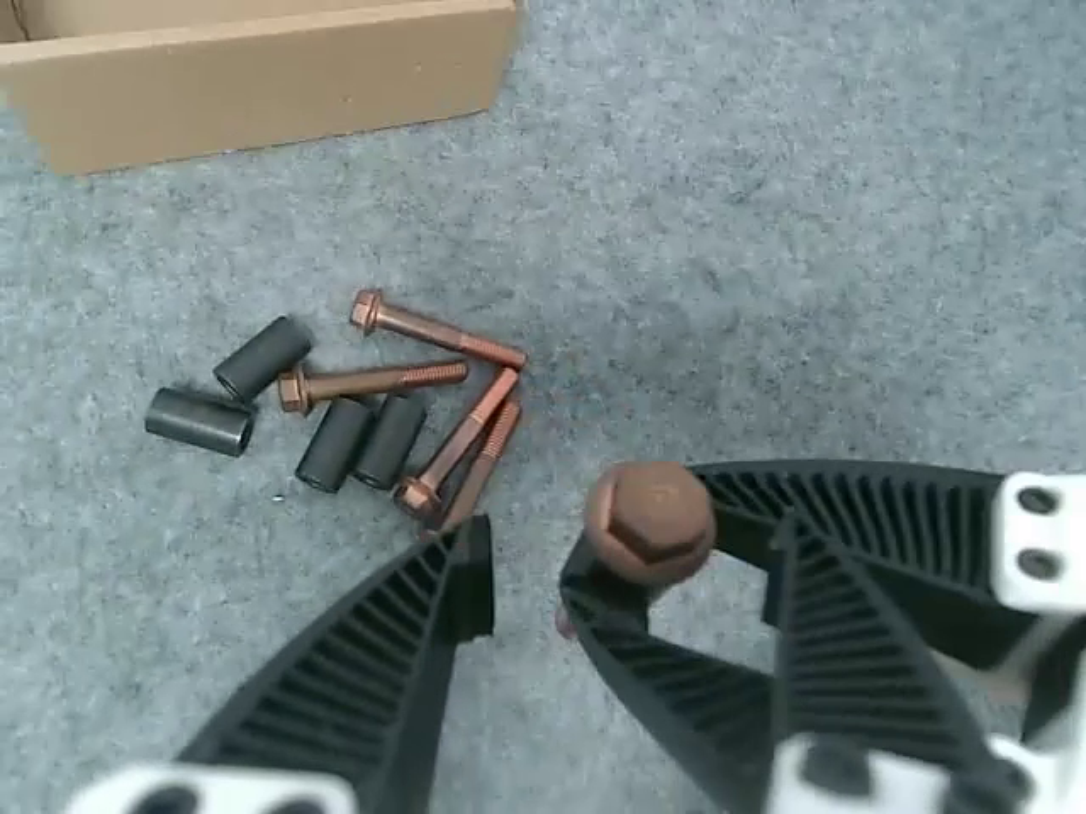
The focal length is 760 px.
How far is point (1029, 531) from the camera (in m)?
0.11
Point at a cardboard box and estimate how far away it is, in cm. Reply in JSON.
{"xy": [119, 83], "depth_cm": 27.2}
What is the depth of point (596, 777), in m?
0.29
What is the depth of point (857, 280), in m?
0.38
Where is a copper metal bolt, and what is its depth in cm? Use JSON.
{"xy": [416, 492], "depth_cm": 28.4}
